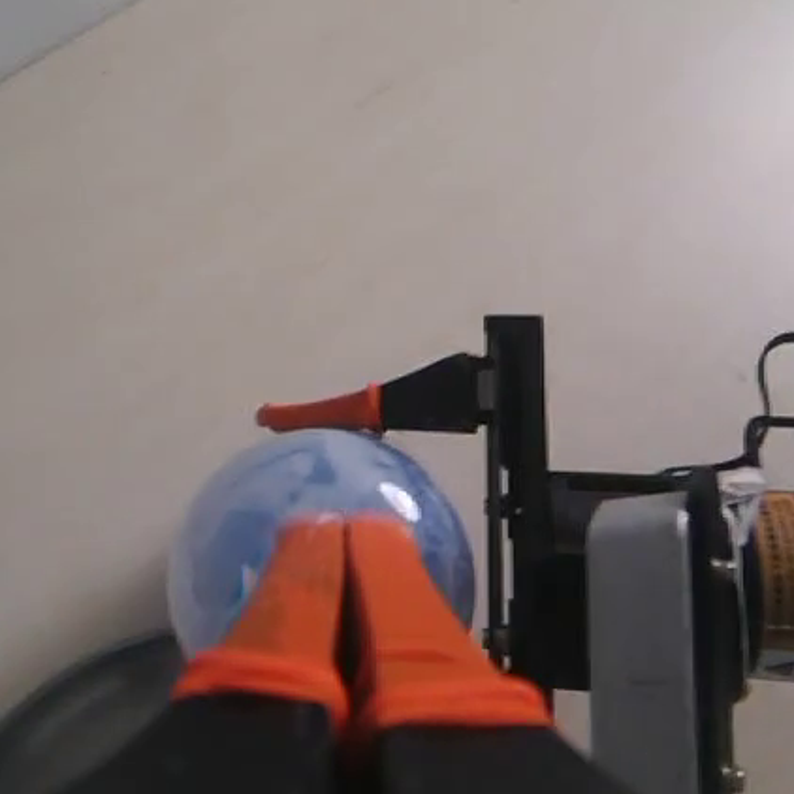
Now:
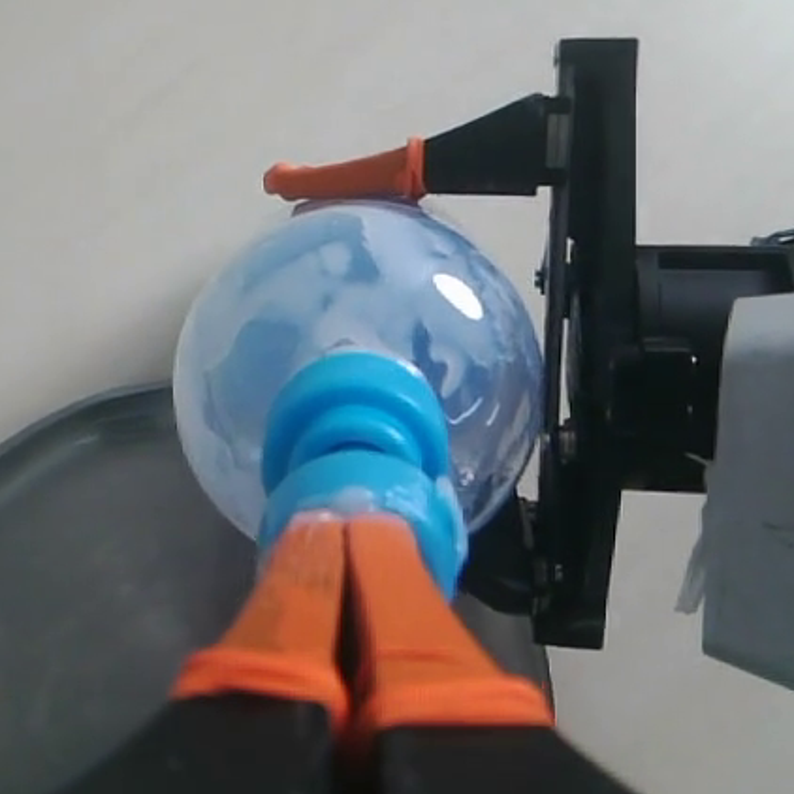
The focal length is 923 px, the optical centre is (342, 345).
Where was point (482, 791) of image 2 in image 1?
on the gripper
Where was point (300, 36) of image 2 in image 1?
[285, 317]
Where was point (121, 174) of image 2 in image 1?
[134, 437]
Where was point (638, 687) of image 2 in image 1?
out of view
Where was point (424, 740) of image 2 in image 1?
on the gripper
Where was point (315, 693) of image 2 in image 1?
on the gripper
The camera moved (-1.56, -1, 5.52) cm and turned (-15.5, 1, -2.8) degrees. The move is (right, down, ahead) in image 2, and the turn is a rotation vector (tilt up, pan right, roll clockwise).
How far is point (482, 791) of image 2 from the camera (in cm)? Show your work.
Same point in image 1: it moves with the camera, so can't triangulate
Estimated depth ≈ 6.5 cm
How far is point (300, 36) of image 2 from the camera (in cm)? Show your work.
Same point in image 1: (285, 317)
Lens distortion: small
With the camera's turn undone = (285, 317) rotated by (15.5, -1, 2.8) degrees = (273, 55)
Shift in x = 273 - 300 = -27 px
Pixels from centre = 273 - 342 = -69 px
Depth = (focal length × move right - pixels from centre × move ahead) / shift = (923 × (-1.56) - (-69) × 5.52) / (-27) = (-1439.88 - (-380.88)) / (-27) = -1059 / (-27) = 39.2 cm
